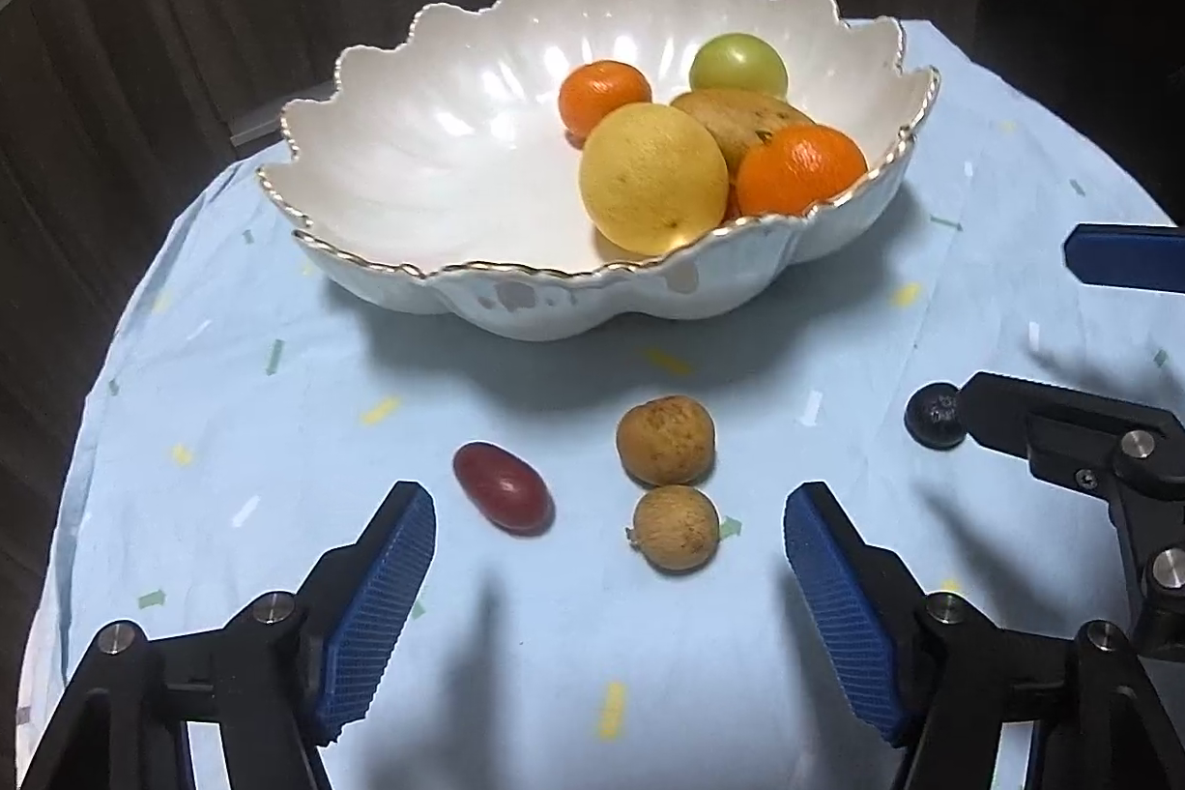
If a torch held at the camera lights two identical objects, which ends up lit more strongly, the small round tan fruit near (672, 531) or the green fruit near (737, 59)?
Answer:
the small round tan fruit
If a ripple spread out evenly in all directions from the camera, which object would it pass second, the small round tan fruit near (672, 531) or the green fruit near (737, 59)?
Answer:
the green fruit
